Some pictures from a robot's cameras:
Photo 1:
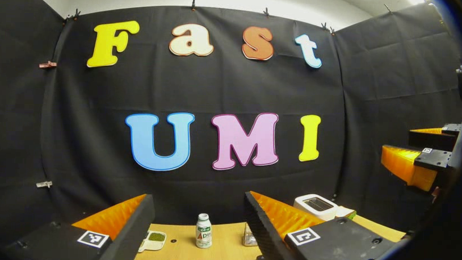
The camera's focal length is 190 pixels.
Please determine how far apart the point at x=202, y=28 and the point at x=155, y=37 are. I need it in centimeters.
27.9cm
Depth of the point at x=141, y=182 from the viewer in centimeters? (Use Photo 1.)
79.4cm
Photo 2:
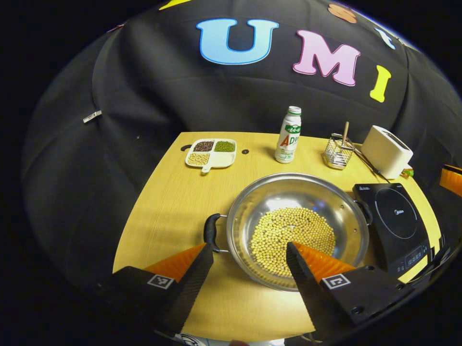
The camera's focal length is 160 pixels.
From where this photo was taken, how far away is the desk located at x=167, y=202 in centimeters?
37.1cm
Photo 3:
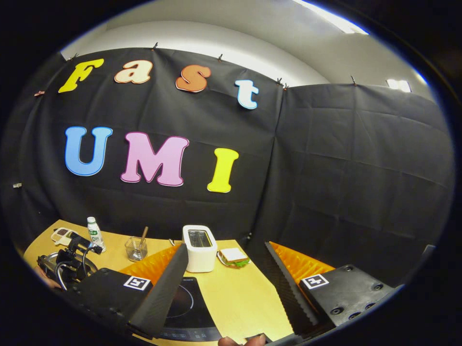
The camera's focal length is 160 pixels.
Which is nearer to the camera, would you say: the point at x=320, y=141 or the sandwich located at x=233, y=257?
the sandwich located at x=233, y=257
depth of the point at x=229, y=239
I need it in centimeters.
109.7cm
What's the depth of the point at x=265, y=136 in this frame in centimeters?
118.2cm
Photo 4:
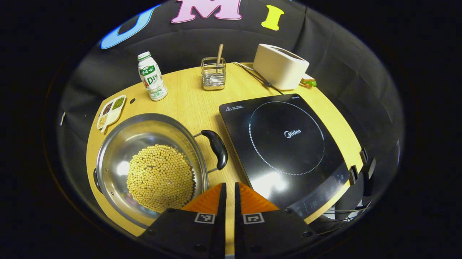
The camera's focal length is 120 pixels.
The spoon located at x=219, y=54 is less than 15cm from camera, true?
no
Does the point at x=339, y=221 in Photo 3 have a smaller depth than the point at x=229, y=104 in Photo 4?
no
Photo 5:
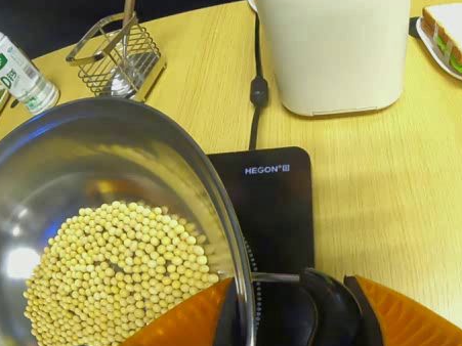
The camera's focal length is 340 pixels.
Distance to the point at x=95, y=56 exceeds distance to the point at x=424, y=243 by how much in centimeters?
13.1cm
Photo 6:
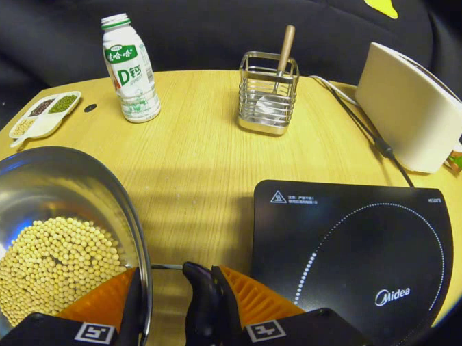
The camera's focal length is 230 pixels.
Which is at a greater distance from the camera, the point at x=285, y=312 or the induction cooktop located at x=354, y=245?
the induction cooktop located at x=354, y=245
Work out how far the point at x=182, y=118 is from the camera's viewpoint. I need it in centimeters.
34.2cm
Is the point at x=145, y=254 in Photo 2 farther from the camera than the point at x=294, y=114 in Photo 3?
no
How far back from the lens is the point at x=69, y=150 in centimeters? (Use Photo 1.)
64.8cm
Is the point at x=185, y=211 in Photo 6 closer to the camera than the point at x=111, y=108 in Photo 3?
yes
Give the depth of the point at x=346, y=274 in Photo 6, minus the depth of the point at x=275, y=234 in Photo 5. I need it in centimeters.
-7.9cm
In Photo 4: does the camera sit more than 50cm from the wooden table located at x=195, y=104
no
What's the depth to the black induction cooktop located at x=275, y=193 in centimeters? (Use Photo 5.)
24.2cm
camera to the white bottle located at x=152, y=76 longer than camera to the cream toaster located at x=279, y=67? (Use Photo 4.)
no
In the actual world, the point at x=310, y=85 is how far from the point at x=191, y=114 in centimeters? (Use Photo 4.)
51.7cm
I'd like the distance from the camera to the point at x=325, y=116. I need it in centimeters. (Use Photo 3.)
93.8cm
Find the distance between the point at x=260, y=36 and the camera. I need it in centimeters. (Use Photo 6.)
49.7cm
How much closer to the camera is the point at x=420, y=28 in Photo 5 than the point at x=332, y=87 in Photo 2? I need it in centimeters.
19.1cm
